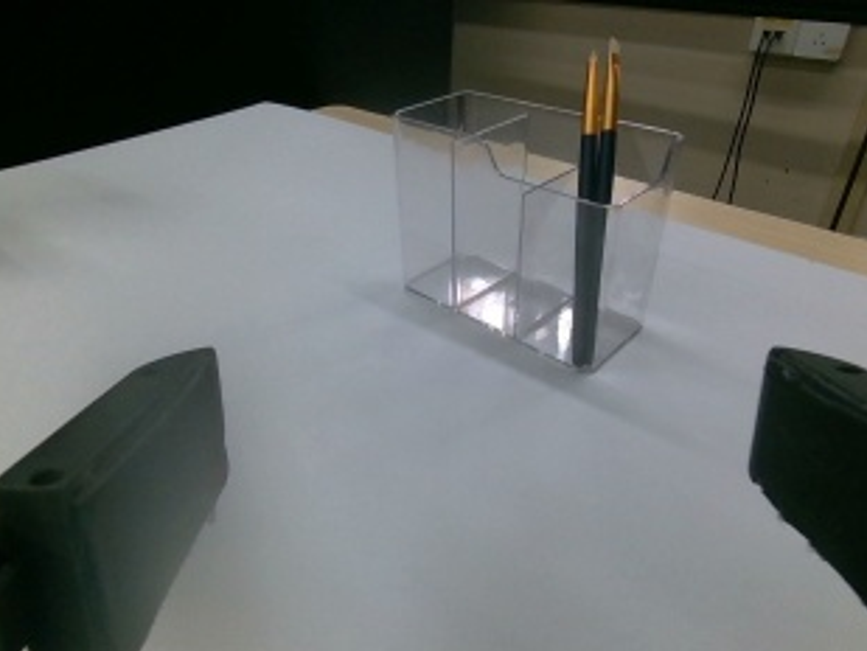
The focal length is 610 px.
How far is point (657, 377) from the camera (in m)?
0.286
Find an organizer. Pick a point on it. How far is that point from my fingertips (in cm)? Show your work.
Where the fingertips would meet: at (482, 371), depth ≈ 11.2 cm
Organizer: at (495, 214), depth ≈ 28.1 cm
Ahead = object depth − fingertip depth = 28.1 − 11.2 = 16.9 cm
Right of the fingertips ≈ 1.9 cm
Down from the fingertips ≈ -6.2 cm
Total distance = √(ahead² + right² + down²) = √(16.9² + 1.9² + (-6.2)²) = 18.1 cm
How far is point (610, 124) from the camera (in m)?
0.278
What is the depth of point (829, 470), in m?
0.076
